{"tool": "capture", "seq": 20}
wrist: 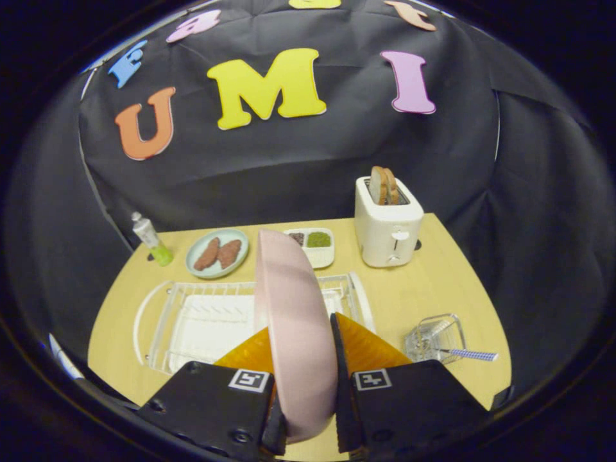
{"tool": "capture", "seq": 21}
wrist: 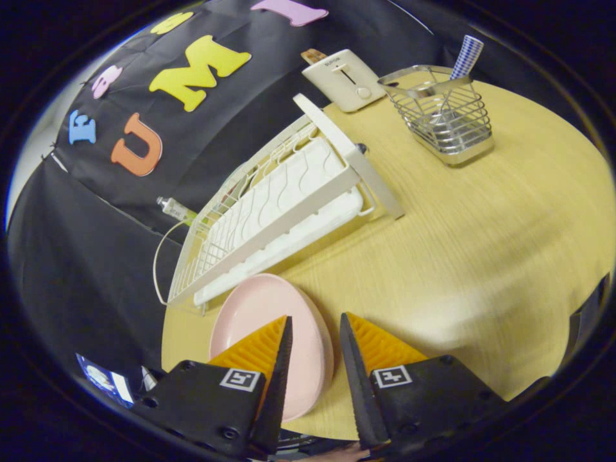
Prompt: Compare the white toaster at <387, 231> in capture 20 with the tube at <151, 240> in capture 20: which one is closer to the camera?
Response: the white toaster

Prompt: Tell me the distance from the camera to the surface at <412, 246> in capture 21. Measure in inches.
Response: 6.4 inches

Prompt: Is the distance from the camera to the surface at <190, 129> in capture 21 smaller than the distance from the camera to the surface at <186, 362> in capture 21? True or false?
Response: false

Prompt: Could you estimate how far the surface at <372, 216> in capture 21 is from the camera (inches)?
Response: 8.4 inches

